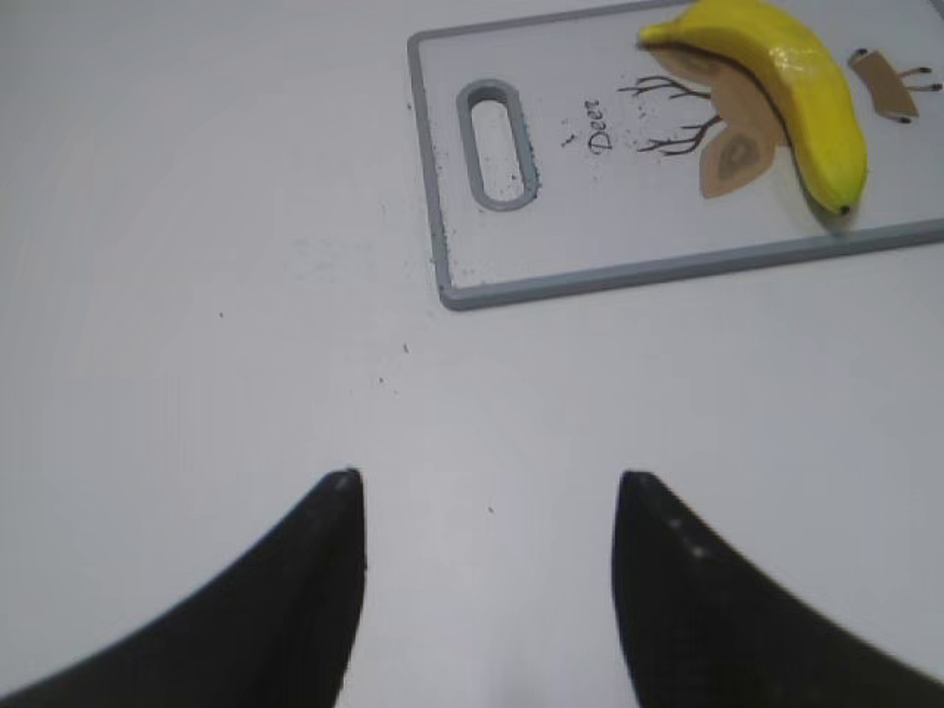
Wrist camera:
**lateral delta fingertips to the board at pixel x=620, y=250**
right 0.077 meters

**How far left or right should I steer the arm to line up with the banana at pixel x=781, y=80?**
right 0.172 meters

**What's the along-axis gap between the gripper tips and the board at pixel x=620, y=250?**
0.294 meters

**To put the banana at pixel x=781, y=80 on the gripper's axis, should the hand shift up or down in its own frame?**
up

